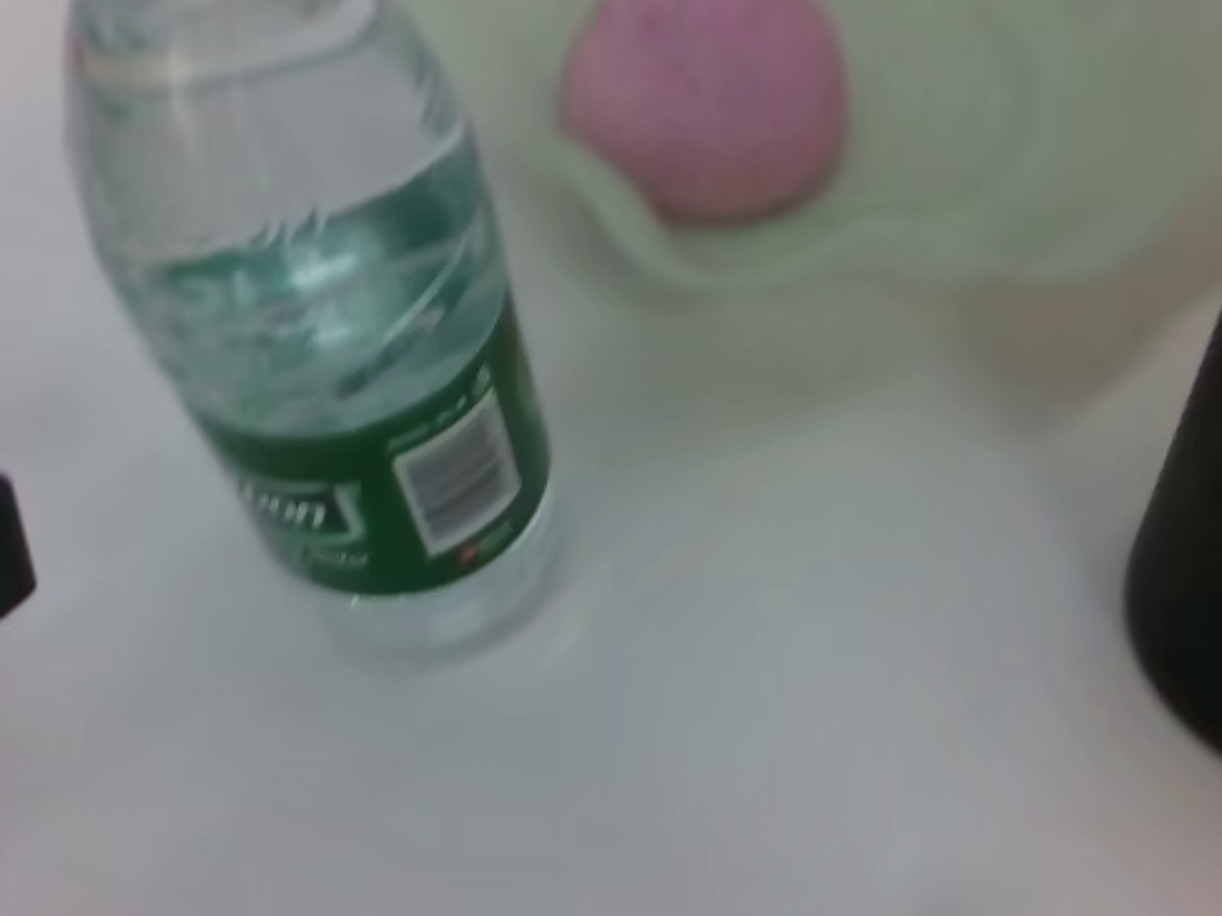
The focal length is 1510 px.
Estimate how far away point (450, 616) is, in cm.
28.5
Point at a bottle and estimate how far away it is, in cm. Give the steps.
Position in the image: (282, 189)
Endpoints: (117, 292), (487, 191)
Apparent size = √((487 - 117)² + (292 - 191)²) = 384 px
Physical size ≈ 5.5 cm
Distance = focal length · physical size / apparent size = 1510 · 5.5 / 384 = 21.6 cm
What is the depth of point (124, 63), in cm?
19.6
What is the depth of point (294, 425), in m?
0.232
